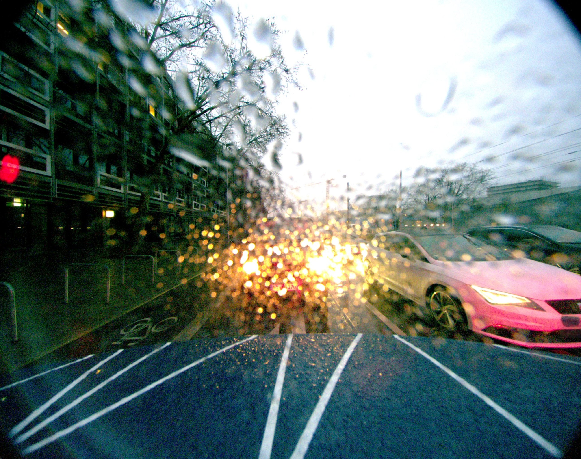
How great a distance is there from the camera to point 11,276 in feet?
23.7

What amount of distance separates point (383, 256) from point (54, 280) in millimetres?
10253

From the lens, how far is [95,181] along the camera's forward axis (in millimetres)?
13625

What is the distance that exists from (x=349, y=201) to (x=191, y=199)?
2680 cm

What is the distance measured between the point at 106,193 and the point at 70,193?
1767 mm

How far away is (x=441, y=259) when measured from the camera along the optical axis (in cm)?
442

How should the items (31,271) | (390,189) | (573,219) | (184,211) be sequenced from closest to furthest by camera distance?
(31,271)
(184,211)
(573,219)
(390,189)

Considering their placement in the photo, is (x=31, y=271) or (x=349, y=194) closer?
(x=31, y=271)

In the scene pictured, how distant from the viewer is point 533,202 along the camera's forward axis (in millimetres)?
34553

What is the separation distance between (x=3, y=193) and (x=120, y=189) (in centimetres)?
676

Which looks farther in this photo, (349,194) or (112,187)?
(349,194)

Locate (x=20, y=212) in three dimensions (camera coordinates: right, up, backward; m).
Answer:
(-19.35, 1.38, -14.57)

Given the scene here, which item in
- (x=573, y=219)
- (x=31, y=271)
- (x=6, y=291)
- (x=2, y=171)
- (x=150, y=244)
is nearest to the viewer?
(x=6, y=291)

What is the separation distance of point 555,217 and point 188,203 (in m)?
55.6

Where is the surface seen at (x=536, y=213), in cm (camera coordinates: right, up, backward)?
(4081, 308, -3397)

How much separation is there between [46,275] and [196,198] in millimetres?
26604

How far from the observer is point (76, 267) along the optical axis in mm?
8804

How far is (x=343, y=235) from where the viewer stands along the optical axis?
11687mm

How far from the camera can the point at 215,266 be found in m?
9.72

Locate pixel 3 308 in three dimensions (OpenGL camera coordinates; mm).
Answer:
(-6241, -1661, -4419)

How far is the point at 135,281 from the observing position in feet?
22.2

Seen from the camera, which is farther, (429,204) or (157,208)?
(429,204)

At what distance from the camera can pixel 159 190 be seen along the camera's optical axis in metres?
23.3
